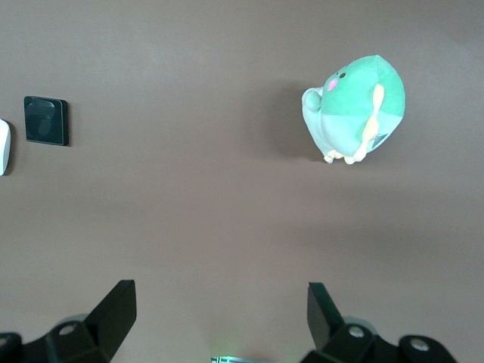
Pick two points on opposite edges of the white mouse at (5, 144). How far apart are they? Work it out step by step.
Real size ~ 9.4 cm
Endpoints: (5, 122), (5, 169)
Size in the image = 169 - 122 = 47 px
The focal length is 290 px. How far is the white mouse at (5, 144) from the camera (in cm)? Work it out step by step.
Depth = focal length * real size / size in the image = 290 * 9.4 / 47 = 58.0 cm
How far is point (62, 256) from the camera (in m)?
0.620
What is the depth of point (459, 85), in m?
0.504
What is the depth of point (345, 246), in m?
0.585
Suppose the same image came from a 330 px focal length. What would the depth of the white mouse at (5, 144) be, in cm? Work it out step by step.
Depth = focal length * real size / size in the image = 330 * 9.4 / 47 = 66.0 cm
